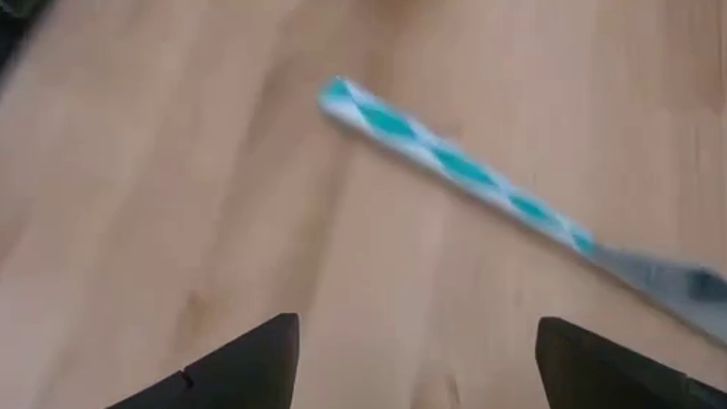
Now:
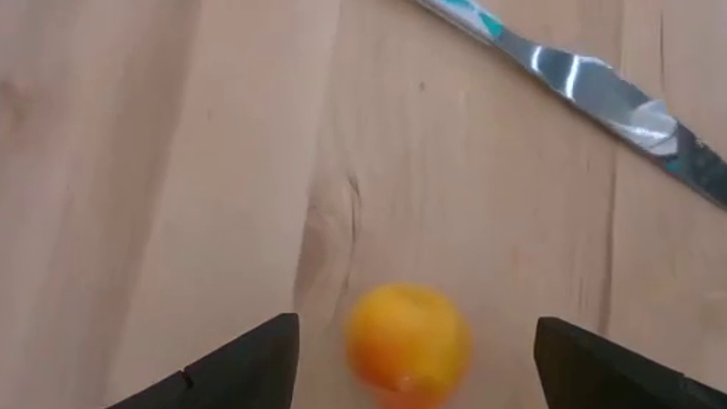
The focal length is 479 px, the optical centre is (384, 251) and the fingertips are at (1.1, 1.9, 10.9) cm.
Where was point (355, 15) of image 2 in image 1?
[459, 235]
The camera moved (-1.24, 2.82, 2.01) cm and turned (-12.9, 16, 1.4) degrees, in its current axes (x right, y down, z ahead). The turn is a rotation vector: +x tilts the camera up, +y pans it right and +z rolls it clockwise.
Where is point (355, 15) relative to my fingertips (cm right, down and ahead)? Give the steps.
In image 1: (459, 235)
Lens distortion: small
Corrected for the turn = (459, 235) rotated by (12.9, -16, -1.4) degrees = (322, 124)
Disparity in y = 124 - 15 = 109 px
Pixels from centre = 124 - 251 = -127 px
Depth = (focal length × move down - pixels from centre × move ahead) / disparity = (479 × 2.82 - (-127) × 2.01) / 109 = (1350.78 - (-255.27)) / 109 = 1606.05 / 109 = 14.7 cm
Right of the camera = (x - centre x) × depth / focal length = (355 - 384) × 14.7 / 479 = -0.9 cm
Down from the camera = (y - centre y) × depth / focal length = (15 - 251) × 14.7 / 479 = -7.2 cm
From the fingertips = (right, down, depth) - fingertips = (-0.9, -7.2, 14.7) - (1.1, 1.9, 10.9) = (-2.0, -9.1, 3.8) cm
Is that point where the fingertips would close? no
